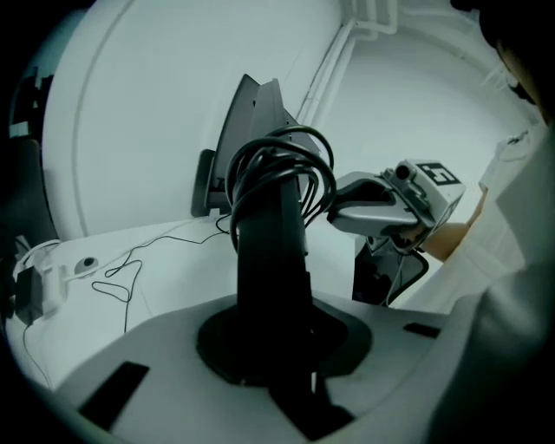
[INFO] farther from lens, the spot at (x=344, y=205) or the spot at (x=178, y=300): spot at (x=178, y=300)
[INFO] sensor-to-spot at (x=336, y=259) distance (millimetres): 541
[INFO] distance the spot at (x=321, y=108) to the spot at (x=234, y=257) (millimetres): 1166
[INFO] nearer to lens (the spot at (x=234, y=257) / the spot at (x=191, y=268)): spot at (x=191, y=268)
